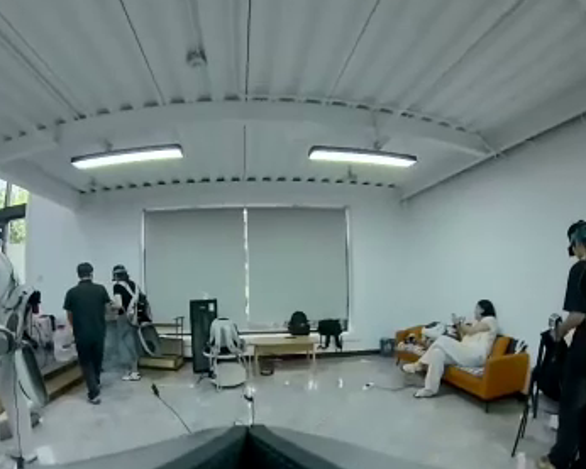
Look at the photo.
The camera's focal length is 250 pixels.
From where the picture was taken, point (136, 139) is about 2.71 m away.
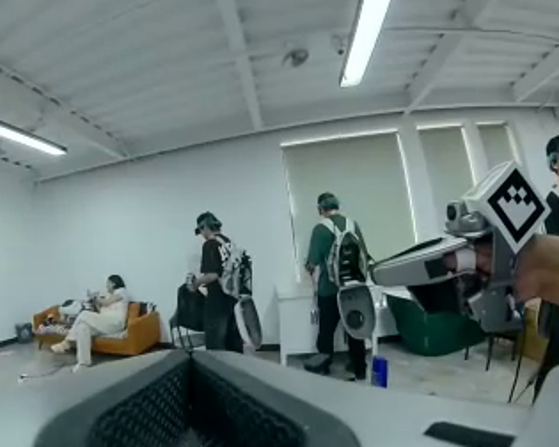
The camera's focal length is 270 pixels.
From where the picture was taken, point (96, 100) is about 2.21 m away.
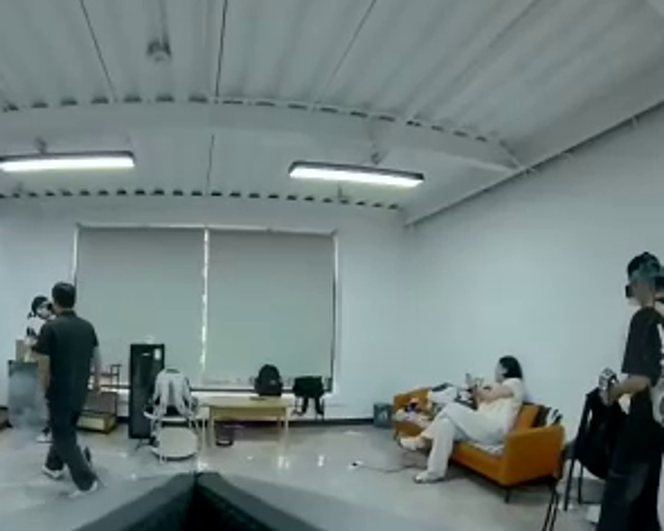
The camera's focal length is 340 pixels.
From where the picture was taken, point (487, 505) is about 2.44 m away.
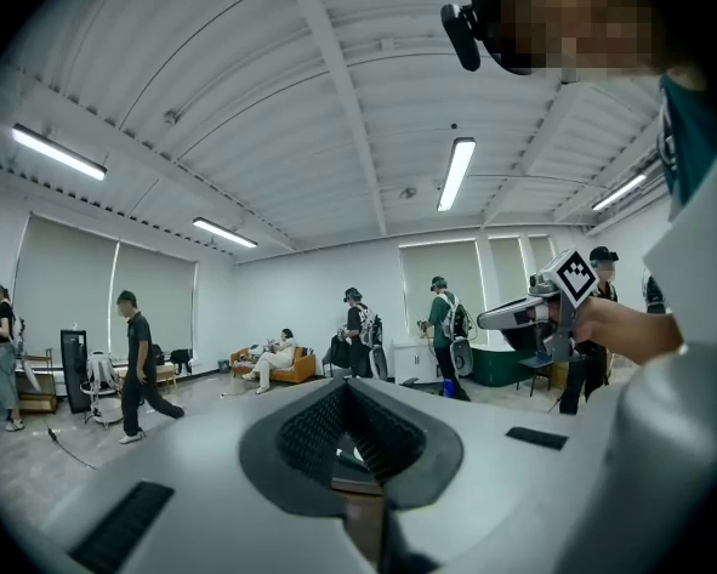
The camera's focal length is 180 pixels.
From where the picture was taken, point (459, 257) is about 3.50 m away.
